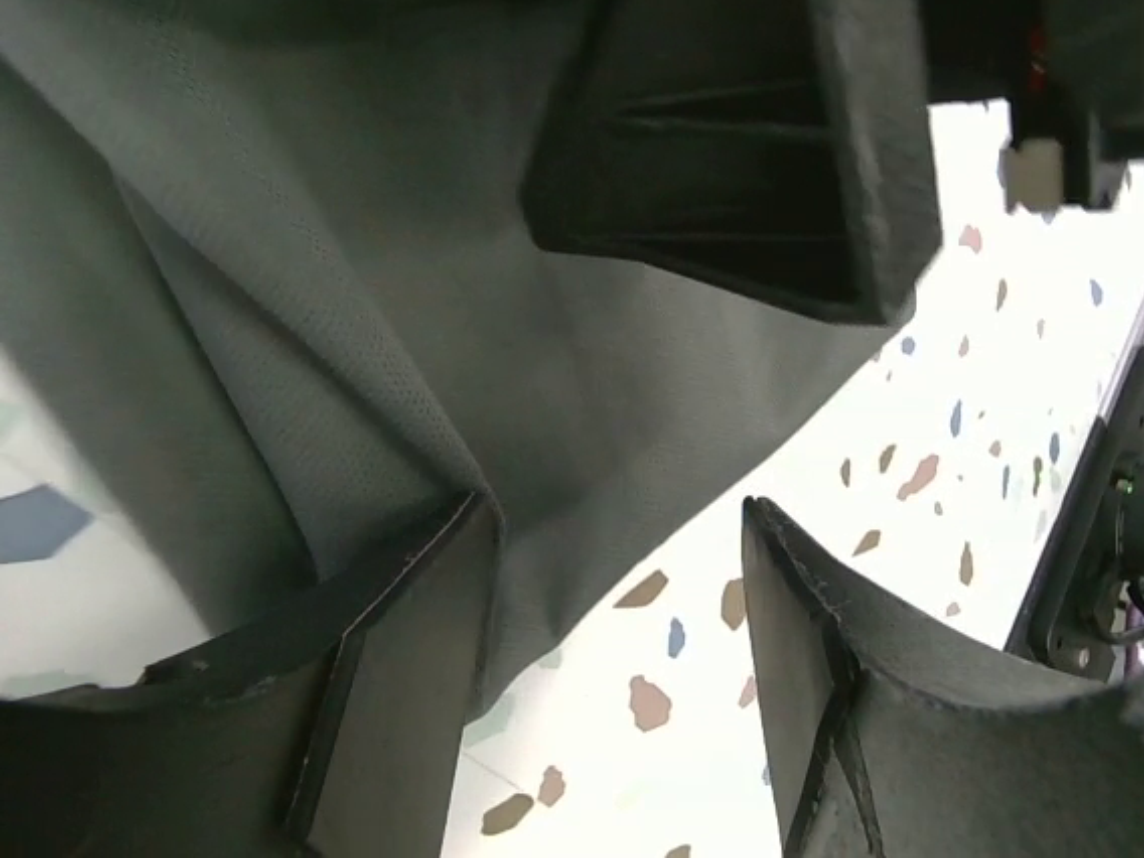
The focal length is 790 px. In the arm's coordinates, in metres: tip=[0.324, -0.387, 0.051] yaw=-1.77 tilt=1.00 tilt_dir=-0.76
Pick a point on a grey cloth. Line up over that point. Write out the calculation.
Grey cloth: at (284, 305)
Spot straight below the gripper: (529, 487)
Error right in the picture: about -0.052 m
Error up in the picture: about 0.037 m
Picture right, in the arm's axes = (cos(yaw), sin(yaw)) = (cos(-1.77), sin(-1.77)) = (-0.198, -0.980)
Picture up, in the arm's axes = (-sin(yaw), cos(yaw)) = (0.980, -0.198)
Move = error right * picture right + error up * picture up = -0.052 * (-0.198, -0.980) + 0.037 * (0.980, -0.198) = (0.047, 0.044) m
New position = tip + move = (0.324, -0.387) + (0.047, 0.044) = (0.371, -0.343) m
Distance to move = sqrt(0.047^2 + 0.044^2) = 0.064 m
Already lined up (within 0.02 m)? 0.064 >= 0.02, so no
